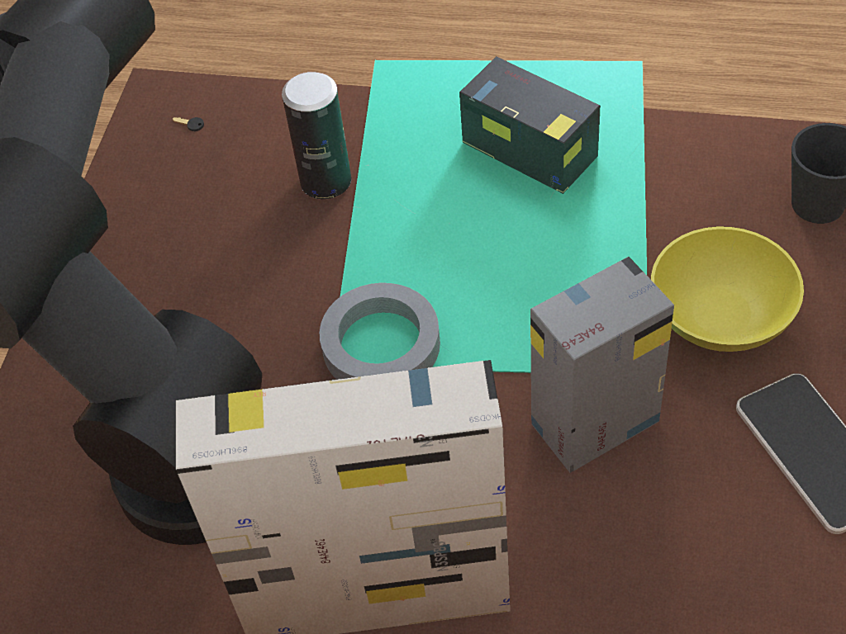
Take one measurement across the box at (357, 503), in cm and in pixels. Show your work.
True size ~ 21.3 cm
Opposite edges: (199, 524), (504, 485)
Size in pixels = sqrt((504 - 199)**2 + (524 - 485)**2) = 307 px
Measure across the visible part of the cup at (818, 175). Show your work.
True size ~ 9.5 cm
Opposite edges: (818, 124), (818, 223)
Size in pixels = 223 - 124 = 99 px
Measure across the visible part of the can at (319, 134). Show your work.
True size ~ 5.2 cm
Opposite edges: (291, 141), (343, 130)
Size in pixels = sqrt((343 - 291)**2 + (141 - 130)**2) = 53 px
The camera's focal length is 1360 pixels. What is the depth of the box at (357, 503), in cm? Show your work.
Depth = focal length * true size / size in pixels = 1360 * 21.3 / 307 = 94.4 cm
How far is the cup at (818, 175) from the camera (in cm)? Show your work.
Depth = focal length * true size / size in pixels = 1360 * 9.5 / 99 = 130.5 cm
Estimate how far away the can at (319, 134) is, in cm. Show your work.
Depth = focal length * true size / size in pixels = 1360 * 5.2 / 53 = 133.4 cm
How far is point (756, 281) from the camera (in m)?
1.278
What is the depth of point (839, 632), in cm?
107.8
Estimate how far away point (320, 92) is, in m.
1.295
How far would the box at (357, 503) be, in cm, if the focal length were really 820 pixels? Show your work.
Depth = focal length * true size / size in pixels = 820 * 21.3 / 307 = 56.9 cm
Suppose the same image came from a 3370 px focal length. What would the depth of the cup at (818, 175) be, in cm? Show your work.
Depth = focal length * true size / size in pixels = 3370 * 9.5 / 99 = 323.4 cm
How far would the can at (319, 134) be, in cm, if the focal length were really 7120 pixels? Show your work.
Depth = focal length * true size / size in pixels = 7120 * 5.2 / 53 = 698.6 cm
